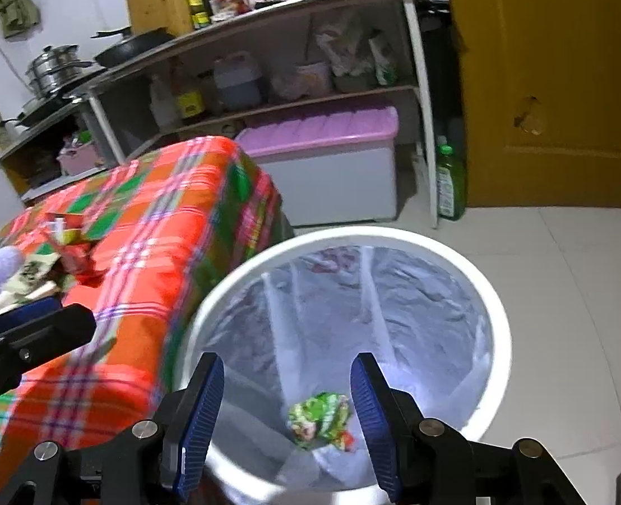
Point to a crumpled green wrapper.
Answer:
column 321, row 418
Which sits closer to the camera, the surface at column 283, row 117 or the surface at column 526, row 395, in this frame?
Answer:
the surface at column 526, row 395
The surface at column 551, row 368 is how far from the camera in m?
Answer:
approx. 0.595m
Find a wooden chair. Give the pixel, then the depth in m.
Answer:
not in this picture
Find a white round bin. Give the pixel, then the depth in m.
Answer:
column 399, row 237, 0.298m
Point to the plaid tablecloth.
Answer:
column 175, row 214
